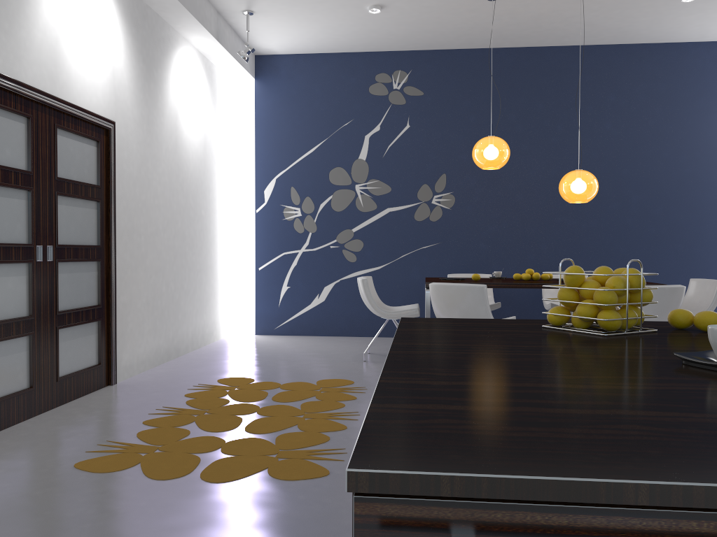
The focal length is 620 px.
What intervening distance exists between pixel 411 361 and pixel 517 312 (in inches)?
262

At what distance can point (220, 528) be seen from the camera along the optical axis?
2.33 metres

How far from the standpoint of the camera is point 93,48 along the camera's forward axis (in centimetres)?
454

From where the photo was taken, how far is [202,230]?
6797 millimetres

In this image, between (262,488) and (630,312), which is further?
(262,488)

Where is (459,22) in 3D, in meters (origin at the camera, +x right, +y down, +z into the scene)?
(1.08, -2.62, 6.61)

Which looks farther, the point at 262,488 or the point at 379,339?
the point at 379,339

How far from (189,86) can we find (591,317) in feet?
19.0

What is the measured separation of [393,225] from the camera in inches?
299

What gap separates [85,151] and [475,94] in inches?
183

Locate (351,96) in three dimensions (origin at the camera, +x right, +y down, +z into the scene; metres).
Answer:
(-0.09, -2.12, 7.61)

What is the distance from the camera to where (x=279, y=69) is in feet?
25.3

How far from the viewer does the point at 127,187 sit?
5.06m

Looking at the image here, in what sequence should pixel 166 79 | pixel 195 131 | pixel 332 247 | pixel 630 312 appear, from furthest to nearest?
1. pixel 332 247
2. pixel 195 131
3. pixel 166 79
4. pixel 630 312

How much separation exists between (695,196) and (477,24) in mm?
3240

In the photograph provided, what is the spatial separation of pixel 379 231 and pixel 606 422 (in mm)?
6959

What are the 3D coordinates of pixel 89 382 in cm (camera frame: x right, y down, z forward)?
(-197, 84, 456)

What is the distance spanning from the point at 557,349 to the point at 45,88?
152 inches

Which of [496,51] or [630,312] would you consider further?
[496,51]

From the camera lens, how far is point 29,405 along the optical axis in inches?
152

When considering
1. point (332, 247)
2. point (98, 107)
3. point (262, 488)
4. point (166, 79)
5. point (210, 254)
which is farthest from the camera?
point (332, 247)

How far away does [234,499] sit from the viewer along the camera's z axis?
2.61 meters

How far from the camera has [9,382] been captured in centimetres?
369
